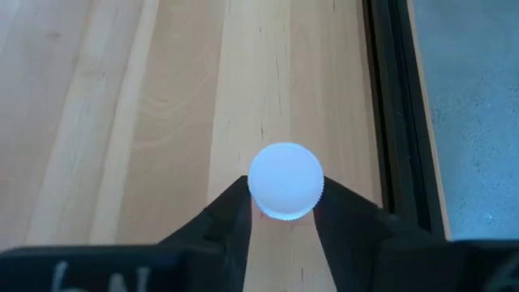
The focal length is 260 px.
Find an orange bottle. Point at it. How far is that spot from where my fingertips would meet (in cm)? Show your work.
Where the fingertips would meet: pixel (284, 189), depth ≈ 10.9 cm
Orange bottle: pixel (285, 180), depth ≈ 8.7 cm
Forward = object depth - fingertip depth = 8.7 - 10.9 = -2.2 cm
Right of the fingertips ≈ -0.2 cm
Down from the fingertips ≈ -0.7 cm
Straight-line distance = √(forward² + right² + down²) = √((-2.2)² + (-0.2)² + (-0.7)²) = 2.3 cm
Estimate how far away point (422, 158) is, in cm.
13.4
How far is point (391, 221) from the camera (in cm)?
6.7
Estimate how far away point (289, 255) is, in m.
0.135
